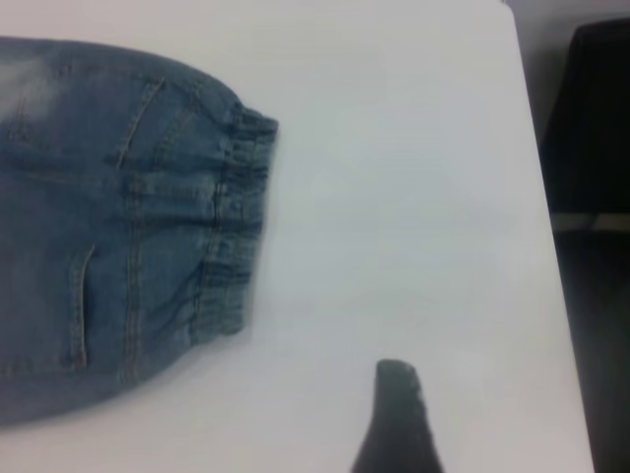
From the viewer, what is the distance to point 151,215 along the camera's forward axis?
0.513 metres

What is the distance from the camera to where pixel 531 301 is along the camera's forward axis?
1.644 ft

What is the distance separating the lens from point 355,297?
0.504m

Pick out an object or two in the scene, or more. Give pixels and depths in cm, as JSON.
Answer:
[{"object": "waistband", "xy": [231, 227], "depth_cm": 52.6}]

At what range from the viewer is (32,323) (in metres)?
0.488

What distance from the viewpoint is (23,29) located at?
66.7 centimetres

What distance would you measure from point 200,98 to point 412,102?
21.2 centimetres

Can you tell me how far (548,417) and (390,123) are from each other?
0.302 meters

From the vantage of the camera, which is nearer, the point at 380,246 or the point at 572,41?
the point at 380,246

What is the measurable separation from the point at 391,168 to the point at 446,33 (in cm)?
18.8

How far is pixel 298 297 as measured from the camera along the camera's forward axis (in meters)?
0.505

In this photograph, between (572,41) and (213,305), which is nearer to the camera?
(213,305)

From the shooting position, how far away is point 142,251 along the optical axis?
50.9 centimetres

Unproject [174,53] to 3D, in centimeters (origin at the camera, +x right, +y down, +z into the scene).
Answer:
(-14.4, -20.1, 64.4)

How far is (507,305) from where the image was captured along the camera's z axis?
1.639 ft

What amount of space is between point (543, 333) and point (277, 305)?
218 mm

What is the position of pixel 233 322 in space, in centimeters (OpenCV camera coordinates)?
(-6.1, 6.5, 48.2)
